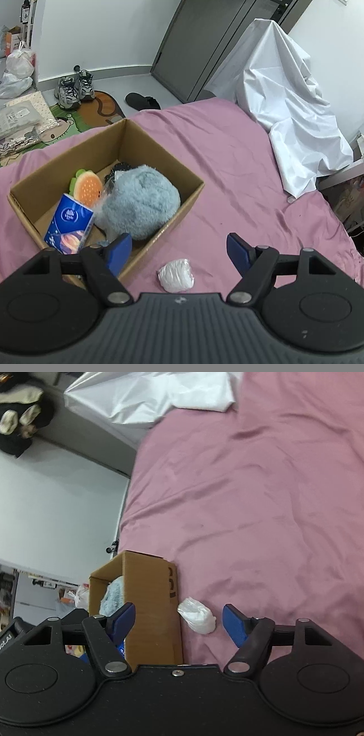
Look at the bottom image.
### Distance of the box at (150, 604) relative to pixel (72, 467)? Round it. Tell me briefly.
Looks like 143 centimetres.

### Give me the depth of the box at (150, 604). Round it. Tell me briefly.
27 centimetres.

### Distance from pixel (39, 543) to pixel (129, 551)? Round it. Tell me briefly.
Close to 114 centimetres.

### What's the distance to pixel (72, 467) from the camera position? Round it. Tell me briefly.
About 127 centimetres from the camera.

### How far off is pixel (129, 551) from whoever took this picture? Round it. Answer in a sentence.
The camera is 28 centimetres from pixel (129, 551).

